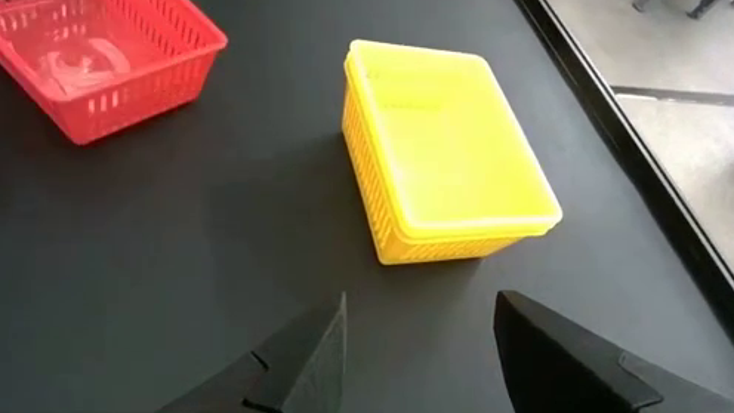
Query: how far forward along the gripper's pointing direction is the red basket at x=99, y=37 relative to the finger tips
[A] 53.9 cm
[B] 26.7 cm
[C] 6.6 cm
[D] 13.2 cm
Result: B
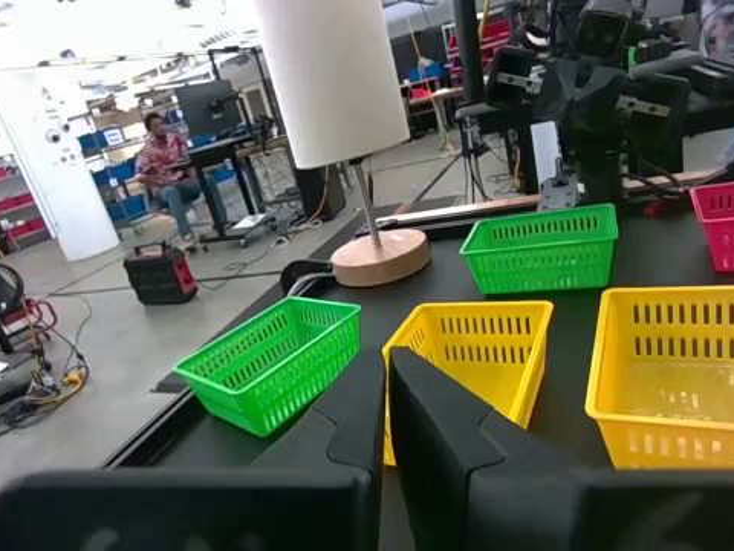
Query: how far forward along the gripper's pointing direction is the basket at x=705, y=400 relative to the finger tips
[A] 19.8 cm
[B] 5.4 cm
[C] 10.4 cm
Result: A
